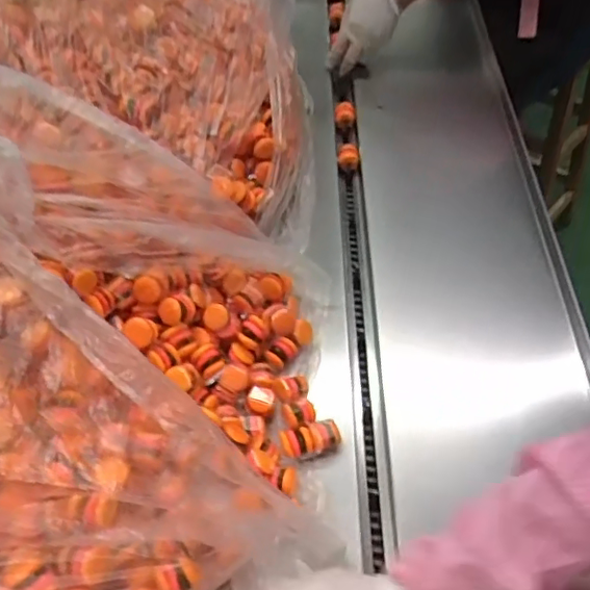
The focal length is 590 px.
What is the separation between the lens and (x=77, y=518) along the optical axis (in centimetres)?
42.4

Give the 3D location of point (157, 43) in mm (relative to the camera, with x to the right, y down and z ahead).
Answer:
(-177, -315, 801)

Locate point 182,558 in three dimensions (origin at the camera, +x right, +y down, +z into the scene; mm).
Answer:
(-88, 206, 435)

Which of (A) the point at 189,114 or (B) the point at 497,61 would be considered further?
(B) the point at 497,61

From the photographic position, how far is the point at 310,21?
117.9 cm

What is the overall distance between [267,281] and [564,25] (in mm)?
949

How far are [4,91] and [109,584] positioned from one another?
1.778ft

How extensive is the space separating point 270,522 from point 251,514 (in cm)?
1.8

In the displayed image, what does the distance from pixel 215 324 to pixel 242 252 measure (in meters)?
0.09

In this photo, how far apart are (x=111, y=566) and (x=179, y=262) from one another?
0.32m

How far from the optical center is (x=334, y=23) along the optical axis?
3.827 ft

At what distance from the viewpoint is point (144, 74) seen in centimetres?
78.5

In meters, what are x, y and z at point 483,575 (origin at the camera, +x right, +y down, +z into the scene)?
(0.121, 0.182, 0.363)

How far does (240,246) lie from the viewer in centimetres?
66.9

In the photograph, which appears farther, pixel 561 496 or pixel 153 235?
pixel 153 235

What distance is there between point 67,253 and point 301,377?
26.5cm

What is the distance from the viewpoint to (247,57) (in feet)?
2.77

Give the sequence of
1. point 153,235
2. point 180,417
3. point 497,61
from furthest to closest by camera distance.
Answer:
point 497,61
point 153,235
point 180,417

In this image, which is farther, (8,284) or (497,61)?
(497,61)

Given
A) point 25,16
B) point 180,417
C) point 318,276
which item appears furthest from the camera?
point 25,16

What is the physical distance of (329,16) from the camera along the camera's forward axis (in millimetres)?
1203

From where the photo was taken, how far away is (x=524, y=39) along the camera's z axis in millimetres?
1244

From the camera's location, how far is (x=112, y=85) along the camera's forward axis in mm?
766
